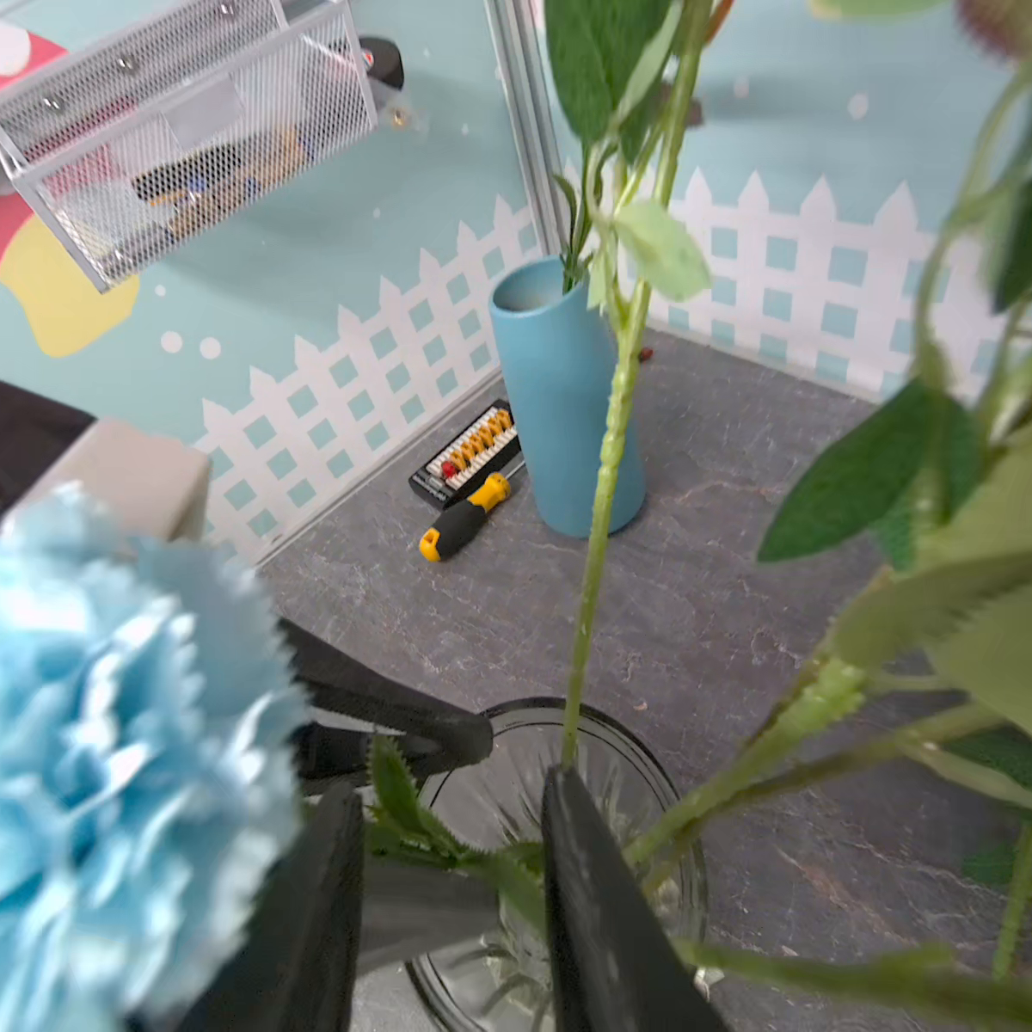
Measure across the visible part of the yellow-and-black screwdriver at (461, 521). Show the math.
Physical span ≈ 11.1 cm
Opposite edges: (422, 555), (509, 481)
Apparent span = √((509 - 422)² + (555 - 481)²) = 114 px
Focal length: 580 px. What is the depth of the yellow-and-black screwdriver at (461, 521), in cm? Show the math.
Distance = focal length · physical span / apparent span = 580 · 11.1 / 114 = 56.5 cm
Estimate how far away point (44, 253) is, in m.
0.501
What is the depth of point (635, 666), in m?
0.432
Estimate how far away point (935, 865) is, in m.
0.309
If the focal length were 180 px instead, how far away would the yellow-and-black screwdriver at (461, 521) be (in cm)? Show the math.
Distance = focal length · physical span / apparent span = 180 · 11.1 / 114 = 17.5 cm
